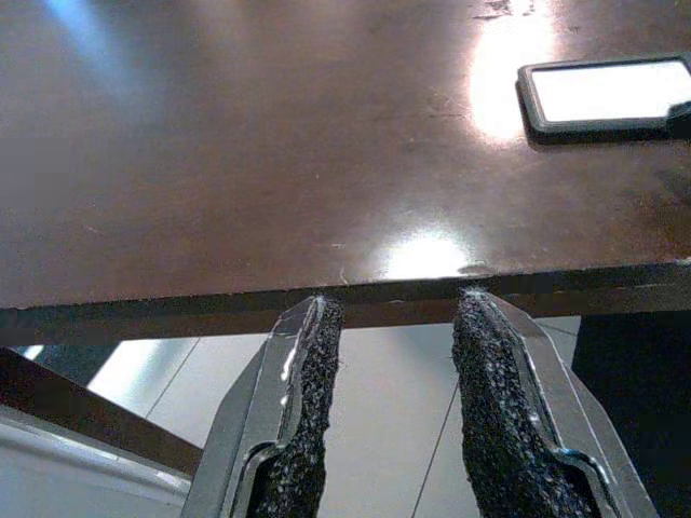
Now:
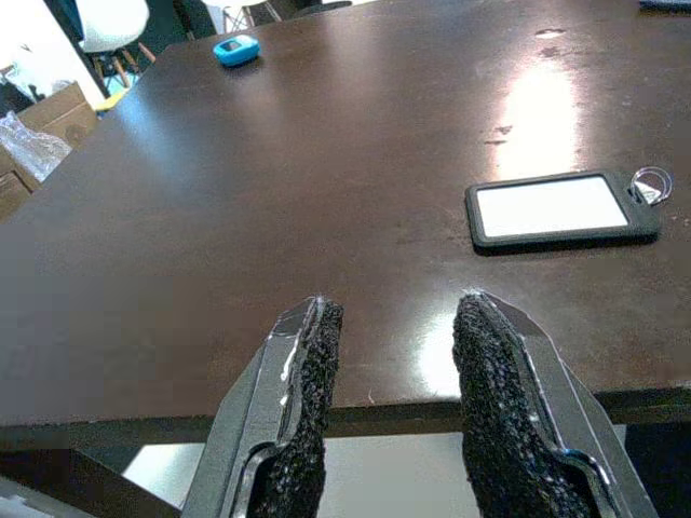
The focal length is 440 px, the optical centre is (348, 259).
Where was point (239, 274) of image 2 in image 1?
[191, 152]
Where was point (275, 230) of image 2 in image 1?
[234, 105]
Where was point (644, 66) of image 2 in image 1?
out of view
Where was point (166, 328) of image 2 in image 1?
[106, 209]
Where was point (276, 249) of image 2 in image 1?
[235, 126]
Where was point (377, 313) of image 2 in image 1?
[350, 191]
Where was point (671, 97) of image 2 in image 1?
out of view
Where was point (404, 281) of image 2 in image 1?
[381, 158]
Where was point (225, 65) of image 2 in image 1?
out of view
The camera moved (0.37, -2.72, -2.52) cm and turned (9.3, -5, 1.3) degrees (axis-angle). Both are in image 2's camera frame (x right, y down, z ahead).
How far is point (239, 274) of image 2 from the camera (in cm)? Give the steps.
Match in image 1: (191, 152)
Lens distortion: small
Corrected for the turn = (191, 152) rotated by (-9.3, 5, -1.3) degrees = (235, 230)
Disparity in y = 230 - 274 = -44 px
Pixels from centre = 230 - 259 = -29 px
Depth = (focal length * move down - pixels from centre * move ahead) / disparity = (440 * (-2.72) - (-29) * (-2.52)) / (-44) = (-1196.8 - 73.08) / (-44) = -1269.88 / (-44) = 28.9 cm
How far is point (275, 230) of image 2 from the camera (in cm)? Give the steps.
Match in image 1: (234, 105)
Lens distortion: small
Corrected for the turn = (234, 105) rotated by (-9.3, 5, -1.3) degrees = (276, 186)
Disparity in y = 186 - 230 = -44 px
Pixels from centre = 186 - 259 = -73 px
Depth = (focal length * move down - pixels from centre * move ahead) / disparity = (440 * (-2.72) - (-73) * (-2.52)) / (-44) = (-1196.8 - 183.96) / (-44) = -1380.76 / (-44) = 31.4 cm
